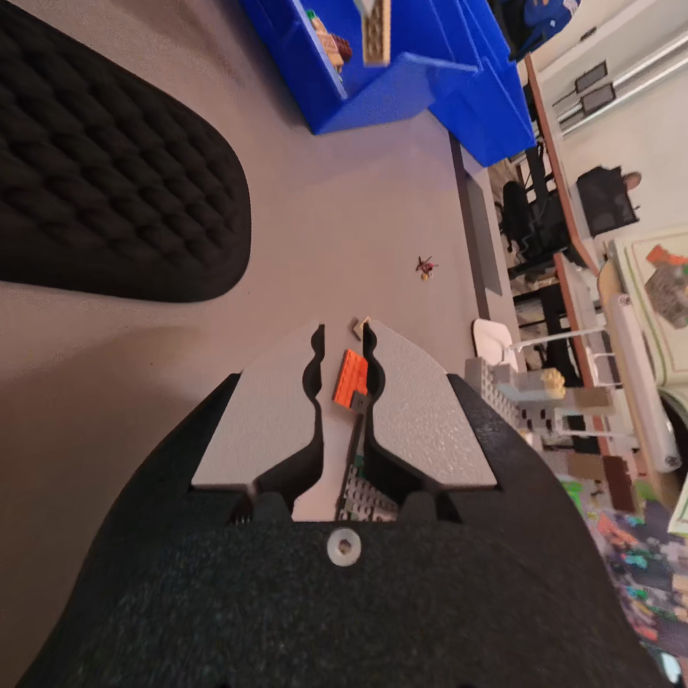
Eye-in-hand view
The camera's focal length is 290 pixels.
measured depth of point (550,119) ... 167 cm
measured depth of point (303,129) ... 28 cm
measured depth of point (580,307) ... 156 cm
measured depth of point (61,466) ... 12 cm
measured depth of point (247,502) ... 6 cm
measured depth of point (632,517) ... 40 cm
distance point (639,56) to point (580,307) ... 454 cm
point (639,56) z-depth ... 355 cm
